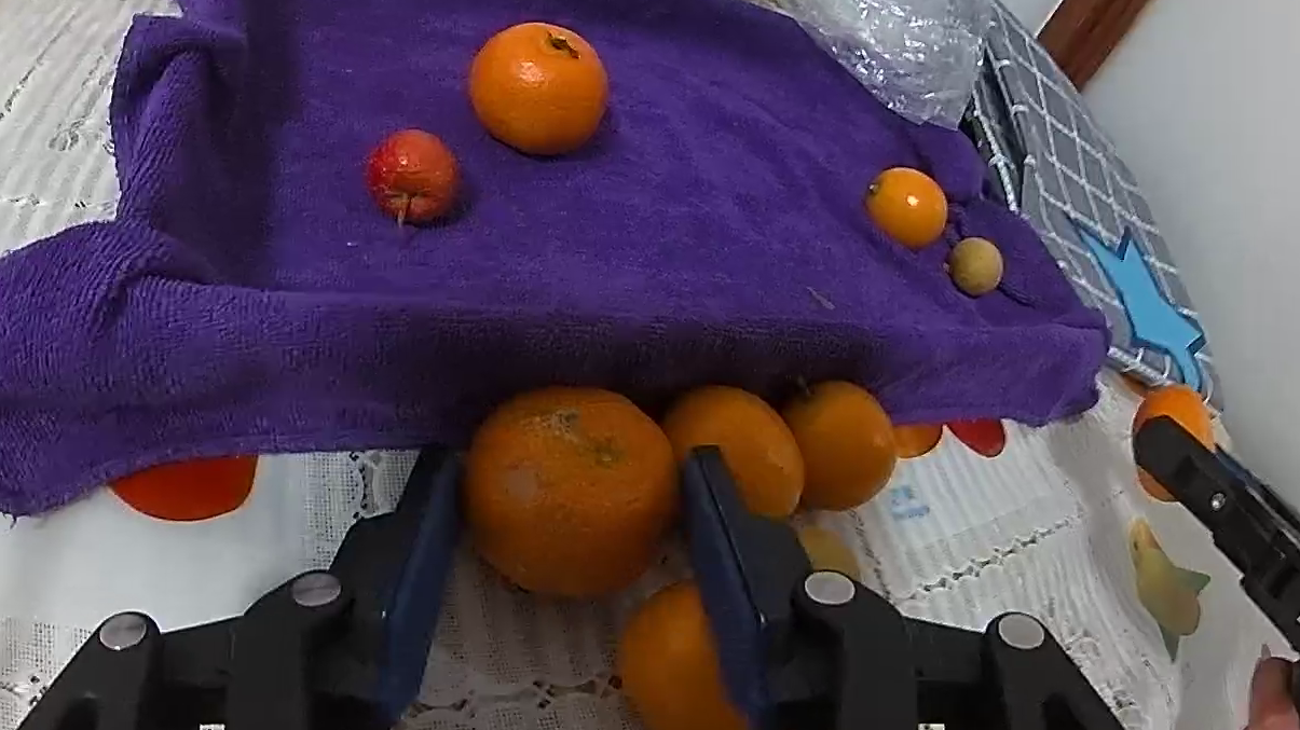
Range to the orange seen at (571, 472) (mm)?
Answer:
107 millimetres, roughly.
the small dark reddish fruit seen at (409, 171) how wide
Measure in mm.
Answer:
Best guess: 24 millimetres.
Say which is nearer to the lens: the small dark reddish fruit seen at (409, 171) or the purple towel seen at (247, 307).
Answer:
The purple towel is nearer the lens.
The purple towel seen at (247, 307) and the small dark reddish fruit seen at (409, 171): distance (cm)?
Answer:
The distance is about 6.8 centimetres.
